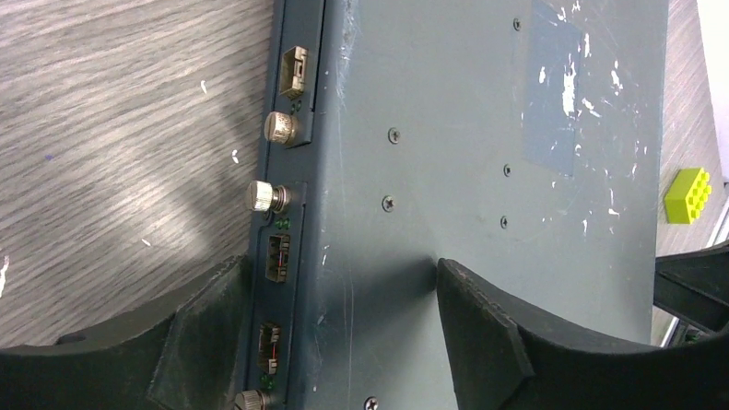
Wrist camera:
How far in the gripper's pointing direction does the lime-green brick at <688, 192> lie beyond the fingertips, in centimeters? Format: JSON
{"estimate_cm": 20.1}

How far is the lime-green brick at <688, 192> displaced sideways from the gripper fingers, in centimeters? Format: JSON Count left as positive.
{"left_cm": -35.7}

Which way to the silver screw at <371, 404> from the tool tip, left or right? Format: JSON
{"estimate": "right"}

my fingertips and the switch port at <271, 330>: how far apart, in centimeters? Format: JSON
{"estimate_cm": 3.8}

